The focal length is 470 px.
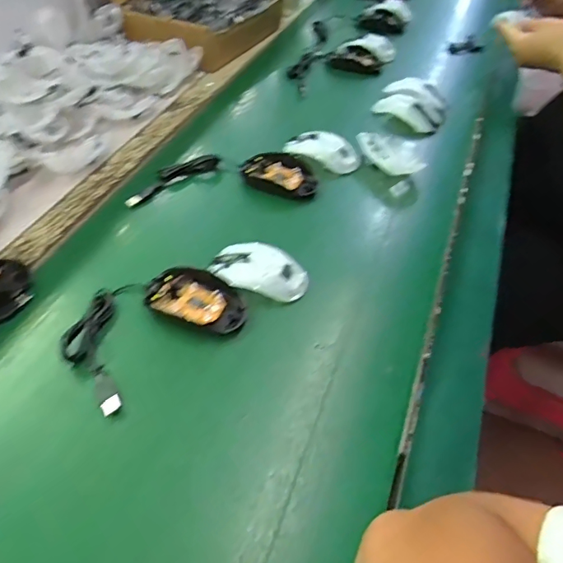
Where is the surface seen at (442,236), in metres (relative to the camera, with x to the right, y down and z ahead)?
(0.193, -0.054, 0.568)

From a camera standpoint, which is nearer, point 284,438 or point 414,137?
point 284,438

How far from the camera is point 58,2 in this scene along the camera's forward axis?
2.456 feet

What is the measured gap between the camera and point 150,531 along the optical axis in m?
0.371

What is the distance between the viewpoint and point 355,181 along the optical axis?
2.005 feet

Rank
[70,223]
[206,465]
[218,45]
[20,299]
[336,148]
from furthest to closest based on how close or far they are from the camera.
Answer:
1. [218,45]
2. [336,148]
3. [70,223]
4. [20,299]
5. [206,465]

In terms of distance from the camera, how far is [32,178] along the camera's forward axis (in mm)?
586

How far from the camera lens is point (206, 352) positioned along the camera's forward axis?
437 millimetres

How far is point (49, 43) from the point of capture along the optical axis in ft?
2.310

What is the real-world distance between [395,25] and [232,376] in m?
0.886

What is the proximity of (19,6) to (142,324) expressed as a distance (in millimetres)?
662

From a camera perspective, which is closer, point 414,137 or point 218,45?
point 414,137

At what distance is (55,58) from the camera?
2.029 feet

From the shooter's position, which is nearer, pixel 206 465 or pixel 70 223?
pixel 206 465

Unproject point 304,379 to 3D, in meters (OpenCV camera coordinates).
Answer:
(0.021, 0.089, 0.425)

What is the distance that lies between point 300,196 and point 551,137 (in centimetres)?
41.7

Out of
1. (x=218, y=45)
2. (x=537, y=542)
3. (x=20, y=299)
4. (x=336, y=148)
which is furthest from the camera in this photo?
(x=218, y=45)

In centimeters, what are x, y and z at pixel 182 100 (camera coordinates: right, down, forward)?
(-16.3, -29.6, 75.0)

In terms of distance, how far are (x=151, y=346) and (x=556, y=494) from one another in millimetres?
1126

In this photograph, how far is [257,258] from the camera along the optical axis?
48.0 cm

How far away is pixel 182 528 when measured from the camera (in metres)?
0.374

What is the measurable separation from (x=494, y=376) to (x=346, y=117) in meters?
0.697

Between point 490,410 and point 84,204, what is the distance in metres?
1.045
